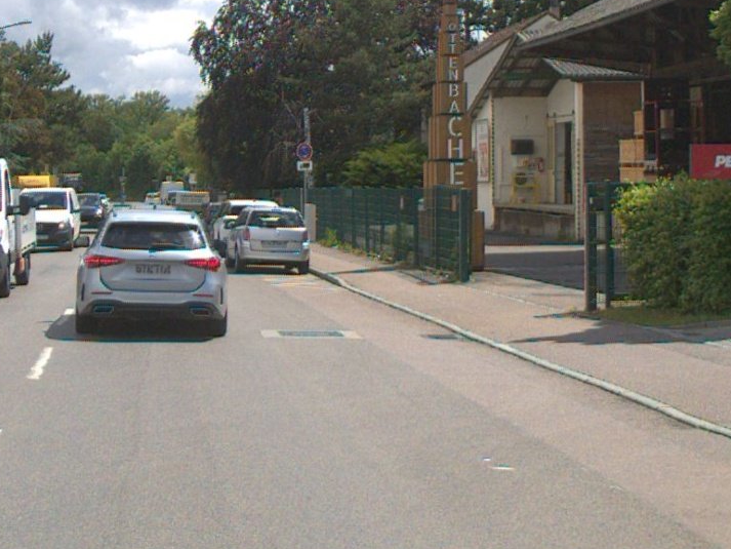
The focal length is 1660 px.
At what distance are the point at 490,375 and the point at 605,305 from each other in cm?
834

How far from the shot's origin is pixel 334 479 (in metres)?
9.55

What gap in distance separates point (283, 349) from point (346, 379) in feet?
10.1

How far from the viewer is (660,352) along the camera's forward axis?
697 inches

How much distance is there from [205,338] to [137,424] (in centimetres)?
802

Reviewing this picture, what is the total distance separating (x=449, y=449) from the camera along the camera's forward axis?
35.6 ft

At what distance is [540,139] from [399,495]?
2177 inches

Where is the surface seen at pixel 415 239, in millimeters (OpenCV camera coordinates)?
(1132, -760, 38012)

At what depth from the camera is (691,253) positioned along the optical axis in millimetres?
21643

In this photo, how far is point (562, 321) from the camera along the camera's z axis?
22186 millimetres

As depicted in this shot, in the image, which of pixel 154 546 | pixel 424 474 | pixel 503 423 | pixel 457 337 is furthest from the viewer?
pixel 457 337

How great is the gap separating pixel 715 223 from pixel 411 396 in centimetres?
801

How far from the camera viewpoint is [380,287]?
103ft

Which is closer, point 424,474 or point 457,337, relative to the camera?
point 424,474

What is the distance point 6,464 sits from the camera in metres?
9.77

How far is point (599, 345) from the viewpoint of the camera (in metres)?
18.8

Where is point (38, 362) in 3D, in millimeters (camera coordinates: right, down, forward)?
(-3198, 828, 16050)

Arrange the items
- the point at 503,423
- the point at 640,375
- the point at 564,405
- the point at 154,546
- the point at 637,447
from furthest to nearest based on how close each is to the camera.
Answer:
the point at 640,375, the point at 564,405, the point at 503,423, the point at 637,447, the point at 154,546

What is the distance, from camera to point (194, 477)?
378 inches

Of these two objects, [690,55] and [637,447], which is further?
[690,55]

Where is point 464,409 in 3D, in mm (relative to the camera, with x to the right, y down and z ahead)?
(770, 1009, 13201)

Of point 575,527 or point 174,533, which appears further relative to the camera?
point 575,527

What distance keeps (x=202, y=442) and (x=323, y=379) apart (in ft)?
14.7
